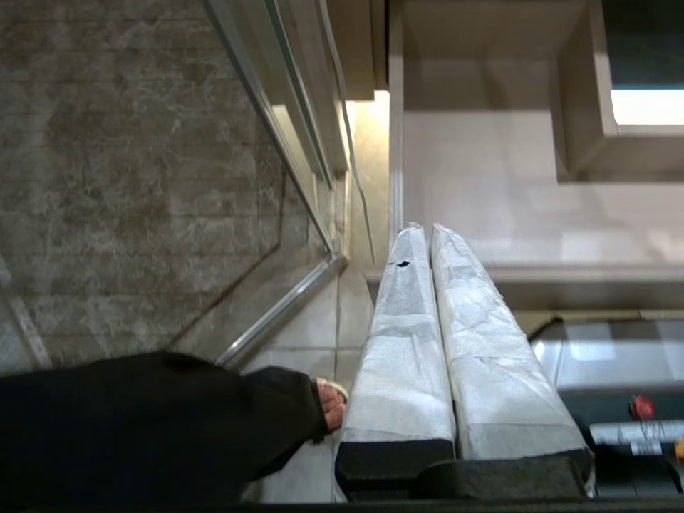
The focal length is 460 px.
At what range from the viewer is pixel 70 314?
0.827 metres

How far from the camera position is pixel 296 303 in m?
0.797

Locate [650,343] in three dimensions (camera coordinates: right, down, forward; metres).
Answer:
(0.382, 0.108, 0.536)

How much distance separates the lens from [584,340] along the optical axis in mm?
546

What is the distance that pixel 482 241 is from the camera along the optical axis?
1.889ft

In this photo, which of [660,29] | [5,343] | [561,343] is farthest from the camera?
[5,343]

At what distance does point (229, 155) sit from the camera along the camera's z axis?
2.912 feet

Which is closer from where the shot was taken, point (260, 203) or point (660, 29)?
point (660, 29)

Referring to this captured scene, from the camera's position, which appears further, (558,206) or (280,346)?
(280,346)

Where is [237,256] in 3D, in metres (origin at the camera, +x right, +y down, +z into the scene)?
(-0.182, -0.001, 0.829)

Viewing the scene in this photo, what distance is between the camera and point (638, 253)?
553mm

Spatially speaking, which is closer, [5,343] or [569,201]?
[569,201]

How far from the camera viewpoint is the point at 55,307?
833 mm

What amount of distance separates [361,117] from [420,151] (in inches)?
12.13

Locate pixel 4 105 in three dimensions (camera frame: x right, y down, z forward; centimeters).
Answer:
(-65.6, -29.4, 96.5)

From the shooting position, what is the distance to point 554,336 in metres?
0.550

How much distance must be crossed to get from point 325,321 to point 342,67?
407 mm

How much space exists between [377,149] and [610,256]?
46.5 cm

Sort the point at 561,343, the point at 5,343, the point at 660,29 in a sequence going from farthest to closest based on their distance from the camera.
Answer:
the point at 5,343
the point at 660,29
the point at 561,343

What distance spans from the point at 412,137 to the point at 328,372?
0.405 meters

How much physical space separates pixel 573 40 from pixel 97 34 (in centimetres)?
91.1

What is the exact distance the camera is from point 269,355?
0.785 metres

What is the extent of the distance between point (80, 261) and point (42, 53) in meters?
0.465
